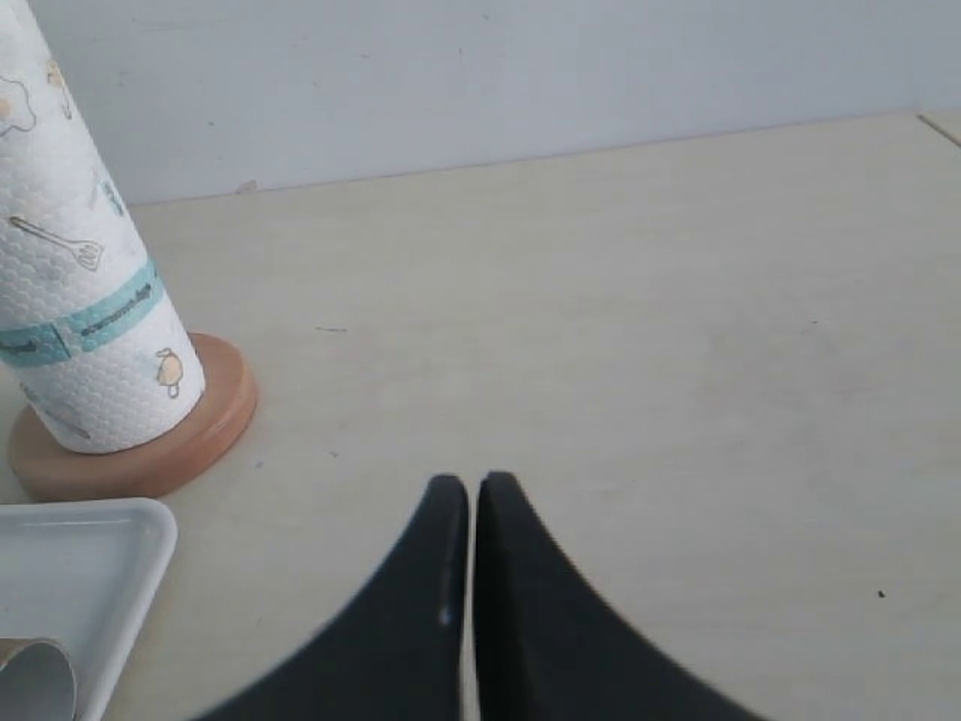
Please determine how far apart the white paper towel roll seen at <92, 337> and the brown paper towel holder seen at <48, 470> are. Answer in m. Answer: The distance is about 0.093 metres.
